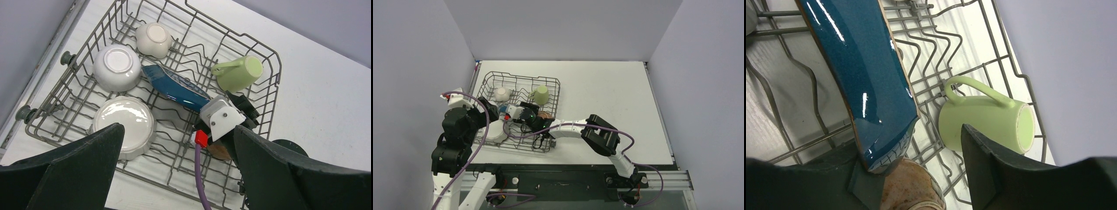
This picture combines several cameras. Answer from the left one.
For this image, determine the depth of the light green mug seen at column 238, row 72. Answer in mm. A rough figure will do. Number only.
=> 461
Is the rack seen at column 184, row 144 more than 300 millimetres from where the picture was taken?
=> yes
distance from camera to the small lobed white dish seen at column 153, row 39 in mm? A rough figure will do. Number only.
=> 463
Which is farther away in this picture, the spot at pixel column 84, row 197 or the brown bowl seen at column 218, row 150?
=> brown bowl seen at column 218, row 150
Find the real distance, not the image one, between the plain white bowl seen at column 117, row 68 and the small lobed white dish seen at column 153, row 39. Answer in mm. A rough figure will do. Number only.
=> 122
Is the spot at pixel column 363, row 129 nearer to the point the photo was taken from than the plain white bowl seen at column 117, row 68?
=> no
Is the distance from the camera to the spot at pixel column 148, row 186 smaller than the distance from the camera to the spot at pixel column 313, row 94?
=> yes
